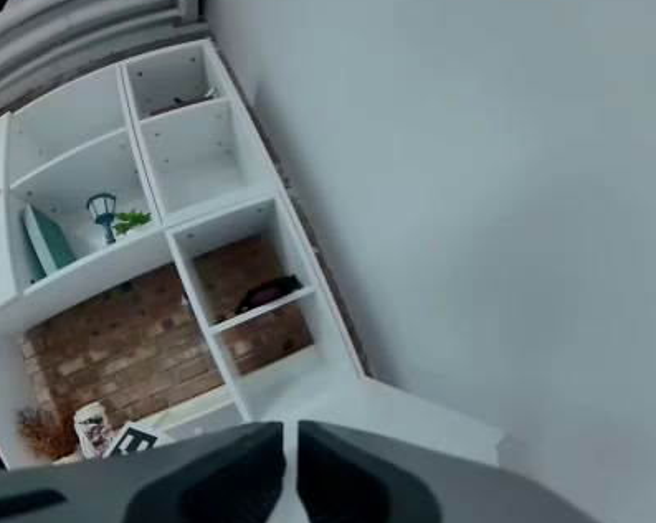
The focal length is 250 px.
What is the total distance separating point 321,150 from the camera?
72.0 cm

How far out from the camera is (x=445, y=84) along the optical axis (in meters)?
0.351

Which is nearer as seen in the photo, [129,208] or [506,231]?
[506,231]

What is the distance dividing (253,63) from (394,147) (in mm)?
767

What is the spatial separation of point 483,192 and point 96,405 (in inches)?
39.81

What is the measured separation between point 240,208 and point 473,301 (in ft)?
1.727

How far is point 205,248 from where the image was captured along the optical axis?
67.5 centimetres

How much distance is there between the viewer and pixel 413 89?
0.401m

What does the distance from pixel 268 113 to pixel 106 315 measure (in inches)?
37.69

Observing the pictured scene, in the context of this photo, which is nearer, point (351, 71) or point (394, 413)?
point (394, 413)

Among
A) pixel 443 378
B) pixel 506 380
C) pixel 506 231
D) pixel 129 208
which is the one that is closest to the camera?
pixel 506 231

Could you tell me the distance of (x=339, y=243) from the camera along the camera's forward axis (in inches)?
32.48

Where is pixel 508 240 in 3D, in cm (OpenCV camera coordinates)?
(28.3, -3.9, 36.2)

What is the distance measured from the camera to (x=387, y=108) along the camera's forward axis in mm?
467

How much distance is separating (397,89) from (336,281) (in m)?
0.659

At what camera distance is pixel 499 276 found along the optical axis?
392mm

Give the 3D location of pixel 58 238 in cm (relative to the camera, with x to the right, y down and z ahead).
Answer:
(-77.9, -9.6, 48.8)

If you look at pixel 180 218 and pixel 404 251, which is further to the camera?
pixel 404 251

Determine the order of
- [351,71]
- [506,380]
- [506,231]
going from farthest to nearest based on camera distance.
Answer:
[351,71]
[506,380]
[506,231]

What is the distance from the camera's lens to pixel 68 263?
18.76 inches

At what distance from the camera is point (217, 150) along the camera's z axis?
78.4 cm

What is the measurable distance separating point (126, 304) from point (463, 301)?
0.949 meters

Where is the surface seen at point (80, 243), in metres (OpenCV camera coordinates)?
(-0.786, -0.084, 0.575)
